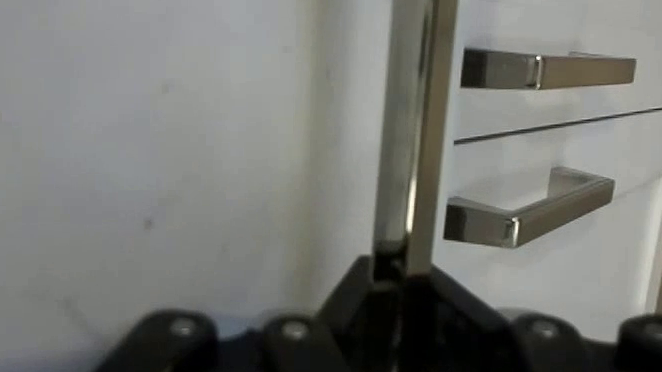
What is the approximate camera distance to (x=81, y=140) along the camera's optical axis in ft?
0.45

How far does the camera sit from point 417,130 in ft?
0.53

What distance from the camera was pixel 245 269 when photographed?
176mm

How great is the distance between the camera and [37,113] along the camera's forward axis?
129mm

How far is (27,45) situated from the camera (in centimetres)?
12.5

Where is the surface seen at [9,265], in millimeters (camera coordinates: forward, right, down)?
(129, -59, 15)

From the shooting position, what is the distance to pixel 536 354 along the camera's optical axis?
4.82 inches

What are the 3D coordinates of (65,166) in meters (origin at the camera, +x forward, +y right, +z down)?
(0.135, -0.050, -0.004)

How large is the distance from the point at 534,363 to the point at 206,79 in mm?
88

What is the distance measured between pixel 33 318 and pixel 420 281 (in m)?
0.08

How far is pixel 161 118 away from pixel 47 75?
0.03m

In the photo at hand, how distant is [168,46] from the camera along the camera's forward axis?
150mm

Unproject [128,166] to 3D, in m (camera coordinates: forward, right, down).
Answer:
(0.147, -0.041, -0.004)

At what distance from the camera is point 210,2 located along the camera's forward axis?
15.7 cm

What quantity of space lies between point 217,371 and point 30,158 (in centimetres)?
5.2

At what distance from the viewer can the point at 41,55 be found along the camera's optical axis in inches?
5.03
